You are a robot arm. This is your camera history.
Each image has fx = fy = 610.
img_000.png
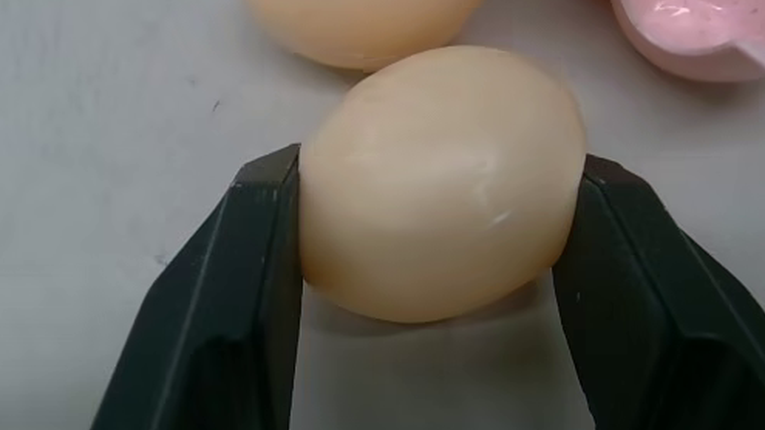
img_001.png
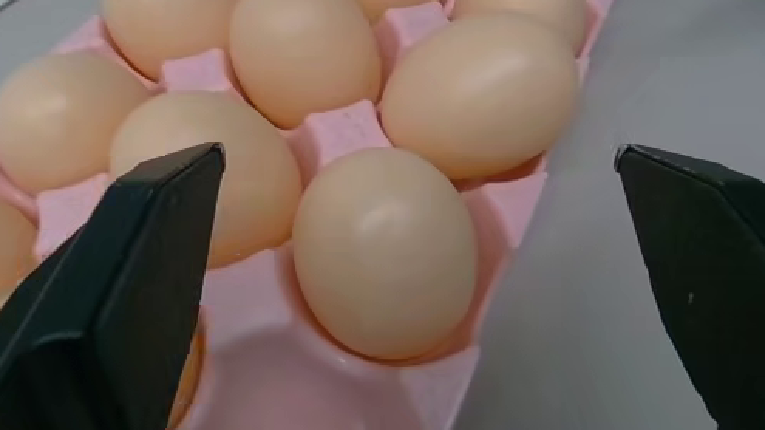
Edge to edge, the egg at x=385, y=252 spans 3.7 cm.
